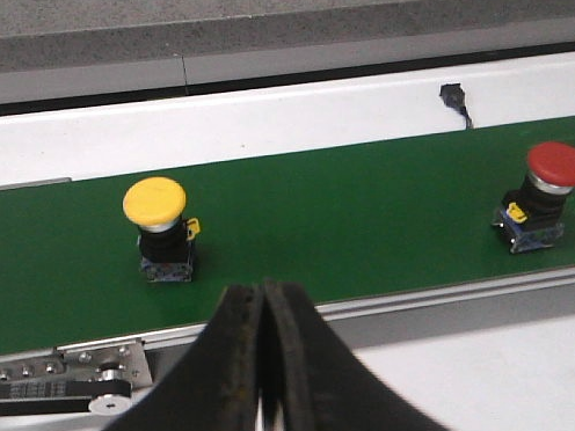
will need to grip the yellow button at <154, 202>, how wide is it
Approximately 39 mm.

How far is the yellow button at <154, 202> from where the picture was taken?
Approximately 354 mm.

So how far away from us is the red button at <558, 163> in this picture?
Approximately 368 mm.

